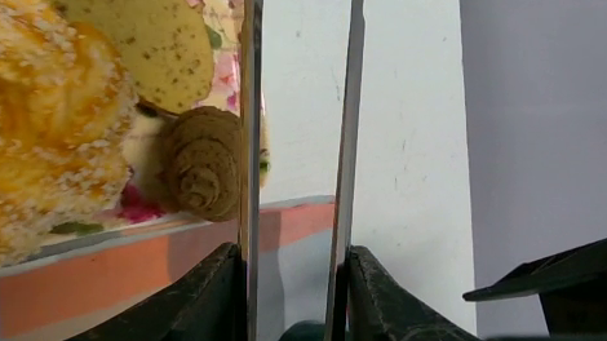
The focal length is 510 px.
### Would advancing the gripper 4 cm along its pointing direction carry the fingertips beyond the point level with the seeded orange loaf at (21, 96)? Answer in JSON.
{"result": false}

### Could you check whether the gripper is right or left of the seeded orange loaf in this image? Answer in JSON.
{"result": "right"}

